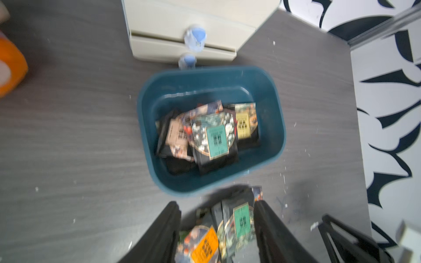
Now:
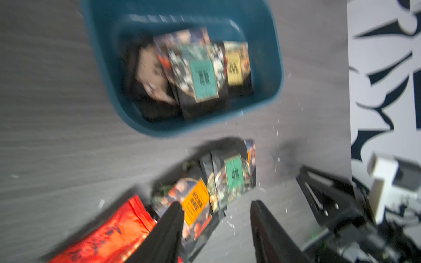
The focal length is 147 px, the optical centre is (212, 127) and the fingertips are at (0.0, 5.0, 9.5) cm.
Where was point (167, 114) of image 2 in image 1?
[187, 168]
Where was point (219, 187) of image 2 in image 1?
[228, 234]
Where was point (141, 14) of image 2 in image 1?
[173, 93]
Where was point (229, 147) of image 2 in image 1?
[237, 195]
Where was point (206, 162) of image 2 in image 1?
[217, 211]
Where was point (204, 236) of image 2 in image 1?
out of view
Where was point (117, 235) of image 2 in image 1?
out of view
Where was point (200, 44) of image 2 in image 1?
[215, 114]
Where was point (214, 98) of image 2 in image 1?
[225, 154]
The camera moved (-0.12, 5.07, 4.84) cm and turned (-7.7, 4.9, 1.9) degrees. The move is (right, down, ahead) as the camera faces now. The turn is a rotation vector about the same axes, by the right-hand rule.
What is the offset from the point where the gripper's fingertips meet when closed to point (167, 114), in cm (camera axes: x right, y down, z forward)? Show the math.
In image 1: (187, 168)
Lens distortion: small, but non-square pixels can throw off triangulation
Estimated depth ≈ 20.8 cm
Right of the camera = (x − centre x) × depth ÷ focal length = (167 − 212) × 20.8 ÷ 147 = -6.4 cm
Down from the camera = (y − centre y) × depth ÷ focal length = (114 − 127) × 20.8 ÷ 147 = -1.8 cm
From the fingertips = (right, down, depth) − fingertips = (-6.4, -1.8, 20.8) − (0.0, 5.0, 9.5) = (-6.4, -6.8, 11.3) cm
Is that point where the fingertips would close? no
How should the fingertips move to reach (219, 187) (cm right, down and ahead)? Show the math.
In image 1: (228, 234)
Lens distortion: small, but non-square pixels can throw off triangulation
Estimated depth ≈ 22.2 cm
Right of the camera ≈ 1.0 cm
Down from the camera ≈ 8.5 cm
From the fingertips = (right, down, depth) − fingertips = (1.0, 8.5, 22.2) − (0.0, 5.0, 9.5) = (1.0, 3.5, 12.7) cm
Is that point where the fingertips would close? no
